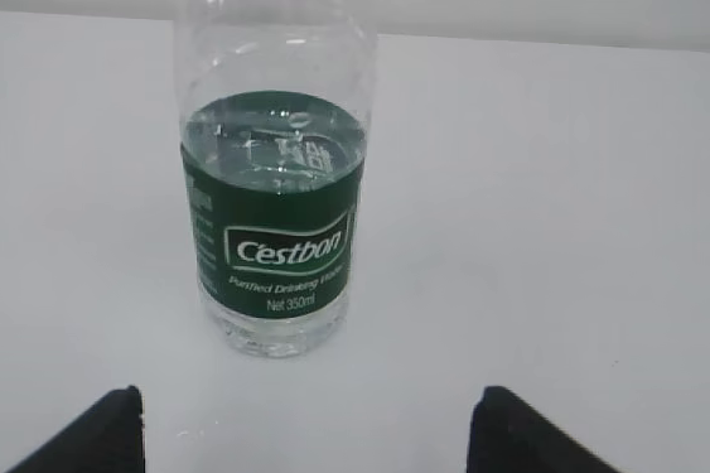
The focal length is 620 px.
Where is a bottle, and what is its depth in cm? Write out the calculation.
Position in the image: (265, 182)
Endpoints: (187, 178), (361, 178)
Apparent span = 361 - 187 = 174 px
Actual span ≈ 5.4 cm
Depth = focal length * actual span / apparent span = 620 * 5.4 / 174 = 19.2 cm
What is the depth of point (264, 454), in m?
0.20
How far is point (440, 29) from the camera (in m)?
0.46
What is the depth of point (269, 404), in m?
0.22
